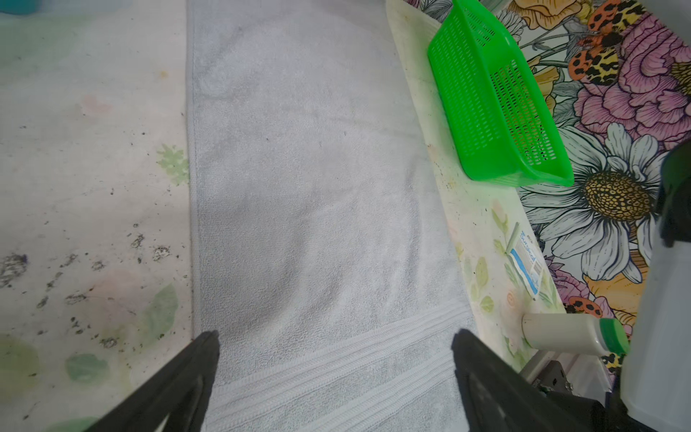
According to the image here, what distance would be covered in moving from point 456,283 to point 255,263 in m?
0.279

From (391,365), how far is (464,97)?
1.334ft

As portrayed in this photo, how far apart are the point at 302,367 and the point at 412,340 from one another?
0.439 ft

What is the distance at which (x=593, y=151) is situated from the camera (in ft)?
1.670

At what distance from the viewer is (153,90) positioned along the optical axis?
210mm

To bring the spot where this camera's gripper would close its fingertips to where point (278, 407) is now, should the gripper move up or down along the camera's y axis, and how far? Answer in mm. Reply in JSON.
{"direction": "down", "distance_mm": 92}

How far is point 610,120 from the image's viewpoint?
1.598ft

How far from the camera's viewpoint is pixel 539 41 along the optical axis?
1.870ft

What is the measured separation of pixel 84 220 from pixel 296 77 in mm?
243

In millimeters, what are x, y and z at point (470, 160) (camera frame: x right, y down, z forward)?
(236, -79, 426)

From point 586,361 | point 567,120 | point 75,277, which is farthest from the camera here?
point 567,120

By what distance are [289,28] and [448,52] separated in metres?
0.292

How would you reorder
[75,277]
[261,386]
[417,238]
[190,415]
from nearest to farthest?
[190,415] < [75,277] < [261,386] < [417,238]

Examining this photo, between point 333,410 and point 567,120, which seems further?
point 567,120

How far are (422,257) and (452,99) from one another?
0.297 meters

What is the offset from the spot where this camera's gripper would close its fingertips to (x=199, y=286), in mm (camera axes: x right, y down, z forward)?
(-103, 5, 89)

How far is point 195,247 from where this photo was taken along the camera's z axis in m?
0.190

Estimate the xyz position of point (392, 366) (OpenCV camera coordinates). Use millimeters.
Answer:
(57, 152, 248)

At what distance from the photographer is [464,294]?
343mm

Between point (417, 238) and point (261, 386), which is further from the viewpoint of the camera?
point (417, 238)

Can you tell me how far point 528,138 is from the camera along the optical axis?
535 millimetres

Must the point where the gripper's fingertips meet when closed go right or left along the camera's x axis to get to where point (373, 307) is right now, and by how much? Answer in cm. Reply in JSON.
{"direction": "right", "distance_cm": 3.9}

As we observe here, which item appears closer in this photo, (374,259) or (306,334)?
(306,334)

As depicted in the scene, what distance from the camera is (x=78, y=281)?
0.152m

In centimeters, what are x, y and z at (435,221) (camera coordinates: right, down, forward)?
(14.7, 1.9, 36.0)

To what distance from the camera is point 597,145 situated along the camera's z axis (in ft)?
1.653

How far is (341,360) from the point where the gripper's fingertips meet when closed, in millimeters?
152
